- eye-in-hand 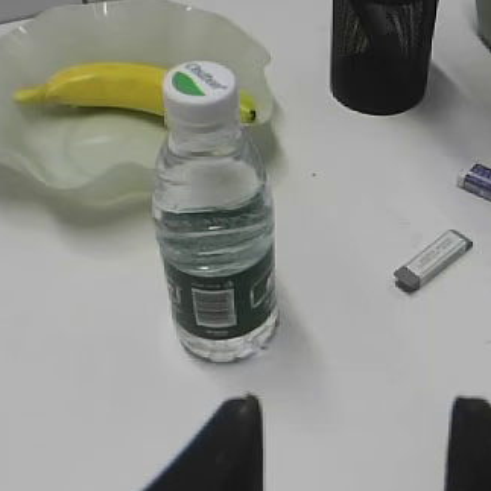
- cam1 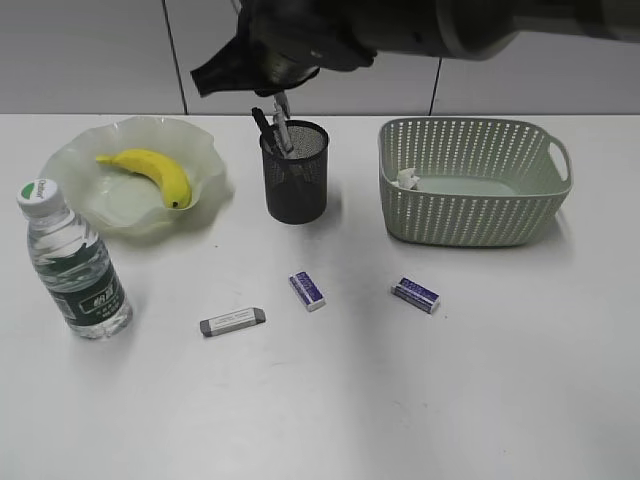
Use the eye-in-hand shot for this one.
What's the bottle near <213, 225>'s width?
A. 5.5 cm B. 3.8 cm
A
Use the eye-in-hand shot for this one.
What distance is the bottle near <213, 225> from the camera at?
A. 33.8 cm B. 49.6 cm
A
